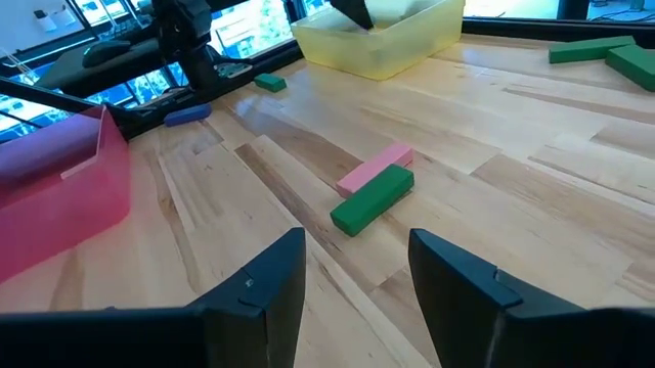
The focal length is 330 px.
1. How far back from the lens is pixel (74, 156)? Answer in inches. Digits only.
19.7
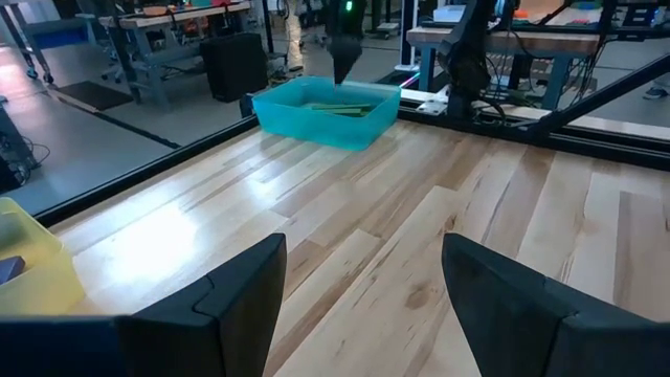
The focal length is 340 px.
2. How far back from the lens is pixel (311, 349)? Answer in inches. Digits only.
11.6
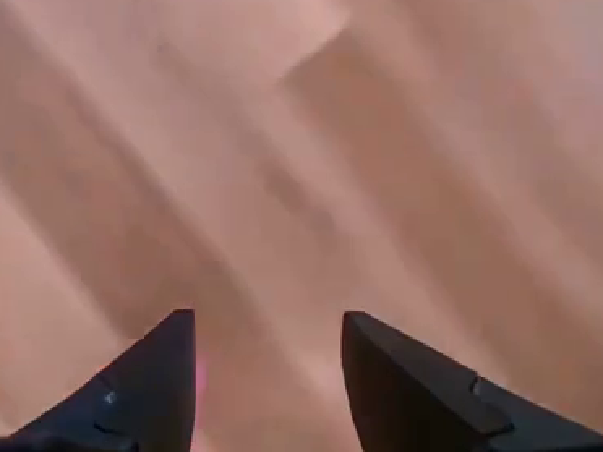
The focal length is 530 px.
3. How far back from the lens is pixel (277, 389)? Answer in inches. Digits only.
7.6
